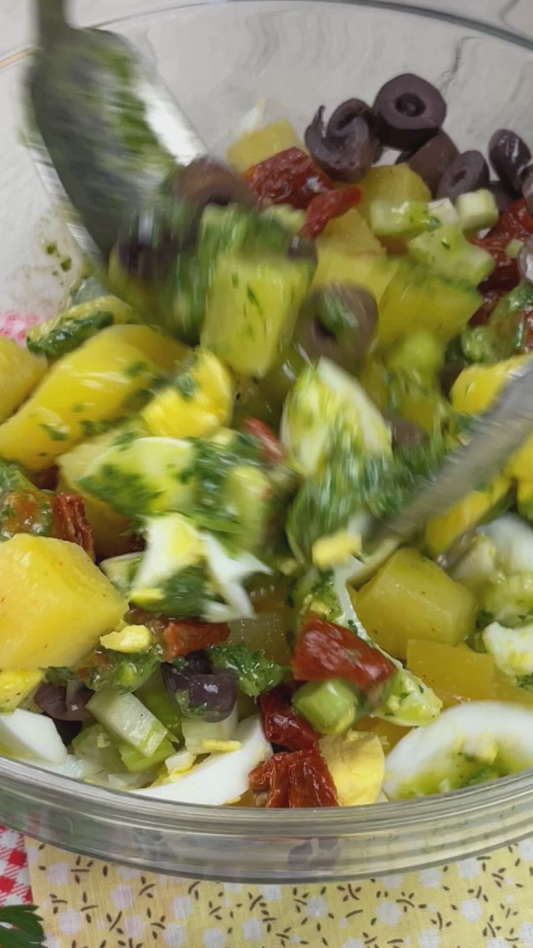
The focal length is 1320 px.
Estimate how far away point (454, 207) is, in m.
0.348
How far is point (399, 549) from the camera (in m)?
0.297
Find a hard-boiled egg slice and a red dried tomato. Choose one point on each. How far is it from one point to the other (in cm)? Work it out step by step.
Hard-boiled egg slice: at (220, 770), depth ≈ 27.8 cm
Red dried tomato: at (339, 657), depth ≈ 27.5 cm
Gap across the image ≈ 3.5 cm
Depth gap = 27.8 - 27.5 = 0.3 cm
Total distance = sqrt(gap across the image^2 + depth gap^2) = sqrt(3.5^2 + 0.3^2) = 3.5 cm
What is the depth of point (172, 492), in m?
0.279
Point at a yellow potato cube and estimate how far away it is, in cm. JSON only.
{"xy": [414, 604], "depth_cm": 29.1}
